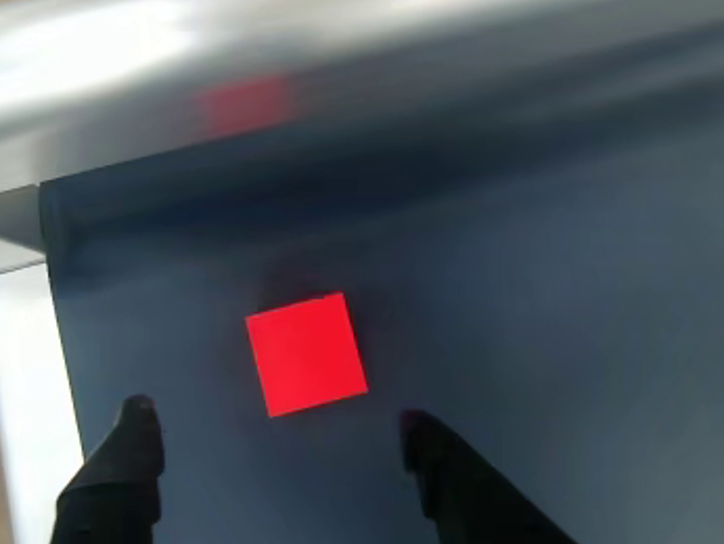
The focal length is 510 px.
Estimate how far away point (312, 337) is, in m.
0.151
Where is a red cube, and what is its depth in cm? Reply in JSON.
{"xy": [304, 354], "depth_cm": 15.1}
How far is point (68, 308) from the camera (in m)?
0.182
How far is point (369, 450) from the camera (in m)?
0.176
